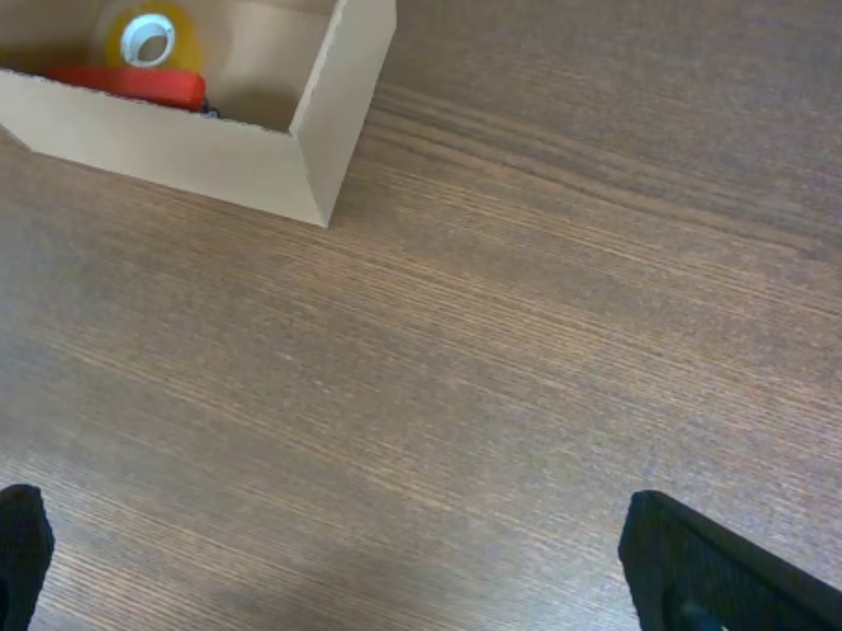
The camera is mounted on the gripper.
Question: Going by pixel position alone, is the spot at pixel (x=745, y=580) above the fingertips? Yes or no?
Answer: no

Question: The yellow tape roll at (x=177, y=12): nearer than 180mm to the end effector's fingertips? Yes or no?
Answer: no

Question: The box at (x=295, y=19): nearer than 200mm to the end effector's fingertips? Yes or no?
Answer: no

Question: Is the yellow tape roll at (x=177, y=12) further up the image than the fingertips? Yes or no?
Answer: yes

